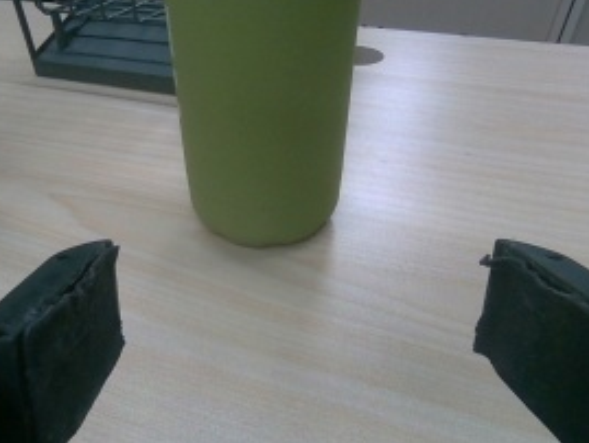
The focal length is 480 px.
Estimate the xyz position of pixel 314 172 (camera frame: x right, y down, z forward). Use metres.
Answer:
(0.007, -0.020, 0.191)

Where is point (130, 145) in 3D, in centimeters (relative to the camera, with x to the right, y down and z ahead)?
(-9.9, -4.5, 28.0)

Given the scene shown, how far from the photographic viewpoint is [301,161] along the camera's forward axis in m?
0.184

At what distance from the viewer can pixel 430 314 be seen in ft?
0.604

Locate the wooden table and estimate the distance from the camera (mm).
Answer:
[469,134], 301 mm

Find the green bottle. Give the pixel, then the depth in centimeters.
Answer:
(263, 101), 16.5 centimeters

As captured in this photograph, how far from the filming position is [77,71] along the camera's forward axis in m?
0.355

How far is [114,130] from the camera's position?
0.296m

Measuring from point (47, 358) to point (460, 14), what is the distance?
163.4 centimetres

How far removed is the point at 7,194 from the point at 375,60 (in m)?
0.299

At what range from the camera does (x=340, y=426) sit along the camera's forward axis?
0.146 m

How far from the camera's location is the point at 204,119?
0.175 metres

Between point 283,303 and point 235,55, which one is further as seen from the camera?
point 283,303

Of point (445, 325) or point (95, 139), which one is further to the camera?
point (95, 139)

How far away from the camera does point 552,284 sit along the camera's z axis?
81 millimetres

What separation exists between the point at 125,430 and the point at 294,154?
4.35 inches

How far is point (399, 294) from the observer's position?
19.2 cm

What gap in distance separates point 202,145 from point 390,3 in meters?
1.512
